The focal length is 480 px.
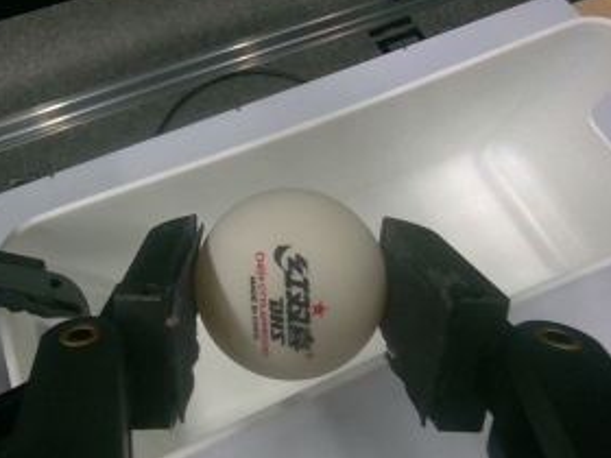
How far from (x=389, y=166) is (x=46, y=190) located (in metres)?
0.209

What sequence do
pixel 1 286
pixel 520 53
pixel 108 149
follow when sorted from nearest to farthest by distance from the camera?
pixel 1 286
pixel 520 53
pixel 108 149

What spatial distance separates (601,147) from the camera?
0.249 meters

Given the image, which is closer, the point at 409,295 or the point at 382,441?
the point at 409,295

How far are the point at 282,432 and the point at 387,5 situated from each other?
4.009 ft

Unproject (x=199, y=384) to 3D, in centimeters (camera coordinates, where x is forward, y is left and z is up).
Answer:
(23.5, 5.4, -7.9)

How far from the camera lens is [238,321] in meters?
0.085

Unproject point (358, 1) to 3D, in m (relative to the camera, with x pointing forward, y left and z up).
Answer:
(1.278, -0.136, 0.601)

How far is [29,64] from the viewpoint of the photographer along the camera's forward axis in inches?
45.99

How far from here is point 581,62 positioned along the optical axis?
0.237 metres

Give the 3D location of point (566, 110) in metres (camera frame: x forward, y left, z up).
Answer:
(0.258, -0.130, 0.060)

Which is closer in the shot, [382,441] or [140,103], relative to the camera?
[382,441]

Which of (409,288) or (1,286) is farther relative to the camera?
(1,286)

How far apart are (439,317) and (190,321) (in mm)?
43

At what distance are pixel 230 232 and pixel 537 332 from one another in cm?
5.3

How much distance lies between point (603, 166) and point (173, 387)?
0.815ft

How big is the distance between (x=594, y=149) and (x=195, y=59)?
42.01 inches

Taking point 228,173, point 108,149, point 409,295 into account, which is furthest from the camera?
point 108,149

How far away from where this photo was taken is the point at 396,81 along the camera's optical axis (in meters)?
0.325

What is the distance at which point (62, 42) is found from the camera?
47.19 inches

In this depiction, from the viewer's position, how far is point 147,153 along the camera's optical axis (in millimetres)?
296

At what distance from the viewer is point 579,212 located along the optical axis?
273mm

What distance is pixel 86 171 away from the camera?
11.33 inches
